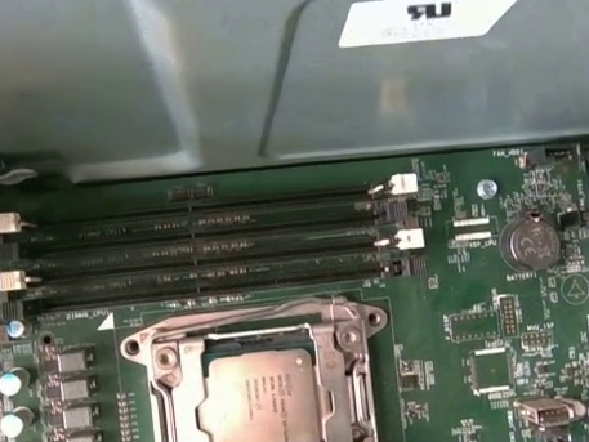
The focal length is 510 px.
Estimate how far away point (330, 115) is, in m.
0.149
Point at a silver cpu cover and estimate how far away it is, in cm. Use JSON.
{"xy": [173, 393], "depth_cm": 18.9}
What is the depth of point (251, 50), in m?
0.101
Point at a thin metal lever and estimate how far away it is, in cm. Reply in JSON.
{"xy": [251, 331], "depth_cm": 19.0}
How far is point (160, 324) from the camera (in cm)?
19.5
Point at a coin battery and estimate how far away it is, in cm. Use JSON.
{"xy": [529, 242], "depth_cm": 20.0}
